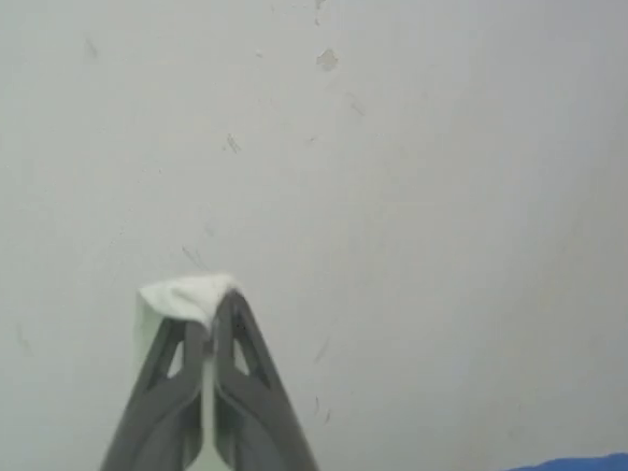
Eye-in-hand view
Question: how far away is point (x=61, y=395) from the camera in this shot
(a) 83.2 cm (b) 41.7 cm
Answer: b

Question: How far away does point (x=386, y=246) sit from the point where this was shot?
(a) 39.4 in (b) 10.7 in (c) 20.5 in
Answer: c

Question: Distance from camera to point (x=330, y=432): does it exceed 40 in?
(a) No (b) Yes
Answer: a

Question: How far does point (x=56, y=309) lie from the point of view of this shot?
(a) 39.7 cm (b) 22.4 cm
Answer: a

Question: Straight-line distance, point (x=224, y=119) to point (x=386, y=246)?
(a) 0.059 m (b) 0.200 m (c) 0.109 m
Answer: b

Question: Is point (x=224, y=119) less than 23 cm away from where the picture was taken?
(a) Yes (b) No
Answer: b

